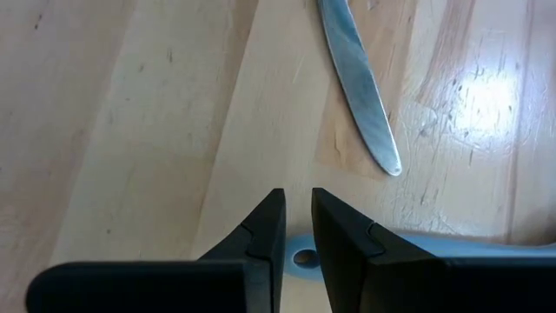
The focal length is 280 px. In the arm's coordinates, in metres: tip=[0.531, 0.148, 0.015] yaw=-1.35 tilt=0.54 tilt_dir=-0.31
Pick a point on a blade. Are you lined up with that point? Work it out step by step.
Blade: at (346, 48)
Going straight down, the gripper lands at: (287, 199)
Gap right in the image ≈ 0.030 m
Gap up in the image ≈ 0.074 m
Image right, in the arm's axes = (cos(yaw), sin(yaw)) = (cos(-1.35), sin(-1.35)) = (0.219, -0.976)
Image up, in the arm's axes = (-sin(yaw), cos(yaw)) = (0.976, 0.219)
Move = gap right * image right + gap up * image up = 0.030 * (0.219, -0.976) + 0.074 * (0.976, 0.219) = (0.079, -0.013) m
New position = tip + move = (0.531, 0.148) + (0.079, -0.013) = (0.610, 0.135) m
Length of the move = sqrt(0.079^2 + (-0.013)^2) = 0.080 m
Lined up (within 0.02 m)? 0.080 >= 0.02, so no
